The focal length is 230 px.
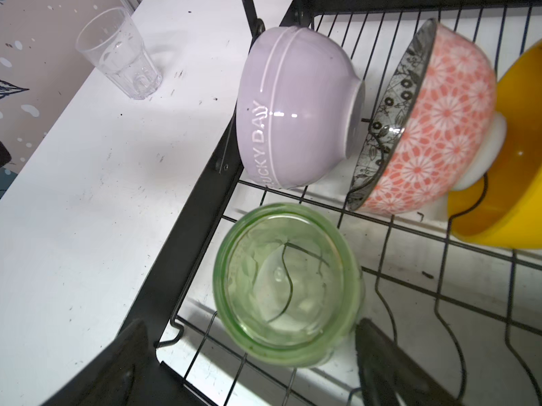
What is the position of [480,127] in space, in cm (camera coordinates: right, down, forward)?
(9.9, -3.4, 11.7)

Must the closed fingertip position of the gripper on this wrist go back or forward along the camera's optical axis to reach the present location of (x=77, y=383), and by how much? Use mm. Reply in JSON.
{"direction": "back", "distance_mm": 35}

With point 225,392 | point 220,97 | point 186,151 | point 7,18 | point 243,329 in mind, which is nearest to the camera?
point 243,329

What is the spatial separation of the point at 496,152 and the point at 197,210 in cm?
19.3

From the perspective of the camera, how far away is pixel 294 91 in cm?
13.5

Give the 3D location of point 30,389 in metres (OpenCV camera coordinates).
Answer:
(-0.246, 0.178, 0.214)

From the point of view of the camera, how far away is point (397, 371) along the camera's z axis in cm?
6.9

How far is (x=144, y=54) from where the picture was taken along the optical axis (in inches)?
12.54

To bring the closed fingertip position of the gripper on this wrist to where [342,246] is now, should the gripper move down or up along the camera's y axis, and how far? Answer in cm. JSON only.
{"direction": "up", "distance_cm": 3.2}

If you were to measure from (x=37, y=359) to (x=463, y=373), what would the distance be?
38.0cm

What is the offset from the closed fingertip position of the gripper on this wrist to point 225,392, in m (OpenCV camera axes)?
(-0.027, 0.092, 0.085)

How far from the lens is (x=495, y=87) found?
0.119 metres

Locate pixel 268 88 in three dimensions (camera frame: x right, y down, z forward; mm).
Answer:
(-2, -64, 136)

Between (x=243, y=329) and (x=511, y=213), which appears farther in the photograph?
(x=511, y=213)

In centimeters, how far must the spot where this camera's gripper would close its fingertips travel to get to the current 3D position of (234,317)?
0.8

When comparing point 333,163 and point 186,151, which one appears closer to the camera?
point 333,163

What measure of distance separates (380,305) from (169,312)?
0.549 feet

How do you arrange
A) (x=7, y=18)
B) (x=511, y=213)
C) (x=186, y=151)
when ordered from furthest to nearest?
(x=7, y=18) → (x=186, y=151) → (x=511, y=213)

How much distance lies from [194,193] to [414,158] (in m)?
0.143

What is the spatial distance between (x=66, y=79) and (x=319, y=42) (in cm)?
57.4

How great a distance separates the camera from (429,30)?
126mm

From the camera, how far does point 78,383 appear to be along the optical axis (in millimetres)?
60

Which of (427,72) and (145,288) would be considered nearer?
(427,72)

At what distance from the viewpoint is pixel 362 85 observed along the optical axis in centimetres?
15.7

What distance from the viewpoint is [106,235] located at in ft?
0.874

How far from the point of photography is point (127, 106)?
0.355 meters

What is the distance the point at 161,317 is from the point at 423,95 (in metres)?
0.217
